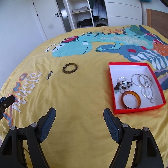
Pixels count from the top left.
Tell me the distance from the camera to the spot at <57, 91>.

31.3 centimeters

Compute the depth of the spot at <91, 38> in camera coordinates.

64.5 centimeters

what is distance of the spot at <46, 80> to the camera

37.6 centimeters

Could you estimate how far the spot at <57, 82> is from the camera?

35.2 centimeters

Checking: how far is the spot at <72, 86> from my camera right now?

32.0 centimeters

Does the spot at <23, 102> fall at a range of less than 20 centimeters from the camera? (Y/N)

N

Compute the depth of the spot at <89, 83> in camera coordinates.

31.6 centimeters

